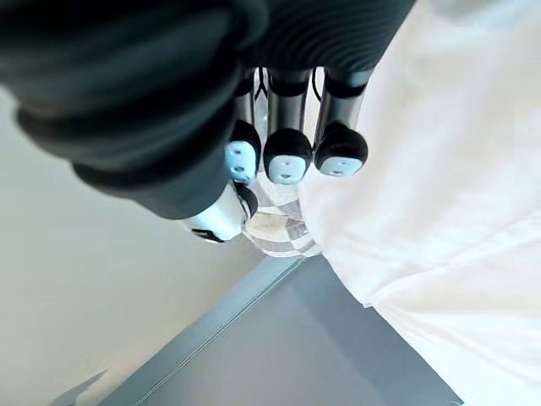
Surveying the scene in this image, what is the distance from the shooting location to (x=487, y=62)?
12.2 cm

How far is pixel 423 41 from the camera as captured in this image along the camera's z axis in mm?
135

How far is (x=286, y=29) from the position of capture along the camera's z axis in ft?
0.175

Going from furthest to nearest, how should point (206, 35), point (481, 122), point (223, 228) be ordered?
point (481, 122)
point (223, 228)
point (206, 35)

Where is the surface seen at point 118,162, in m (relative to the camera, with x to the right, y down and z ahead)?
(-0.030, -0.010, 0.053)

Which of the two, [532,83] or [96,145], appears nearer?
[96,145]

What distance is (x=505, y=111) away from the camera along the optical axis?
0.127 metres

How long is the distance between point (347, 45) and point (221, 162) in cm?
4.1

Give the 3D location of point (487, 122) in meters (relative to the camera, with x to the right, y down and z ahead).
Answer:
(0.120, -0.049, 0.136)

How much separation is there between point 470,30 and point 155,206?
162 millimetres

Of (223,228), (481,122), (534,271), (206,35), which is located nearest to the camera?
(206,35)

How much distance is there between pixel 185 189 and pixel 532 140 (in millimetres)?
168

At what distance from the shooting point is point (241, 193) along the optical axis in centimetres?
10.3

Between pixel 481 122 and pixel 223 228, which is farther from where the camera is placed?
pixel 481 122

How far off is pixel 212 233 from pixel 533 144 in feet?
0.537

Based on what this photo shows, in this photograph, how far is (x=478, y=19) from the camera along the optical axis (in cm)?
11.5

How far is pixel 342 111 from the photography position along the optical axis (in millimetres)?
98

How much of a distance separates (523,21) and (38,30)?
6.69 inches

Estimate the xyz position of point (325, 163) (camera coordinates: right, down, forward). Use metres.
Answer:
(0.025, -0.020, 0.105)

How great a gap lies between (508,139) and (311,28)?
0.140 m

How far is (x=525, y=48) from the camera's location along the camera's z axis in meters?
0.109

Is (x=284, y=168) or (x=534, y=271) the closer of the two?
(x=284, y=168)

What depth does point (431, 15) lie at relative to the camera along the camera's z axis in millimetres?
124
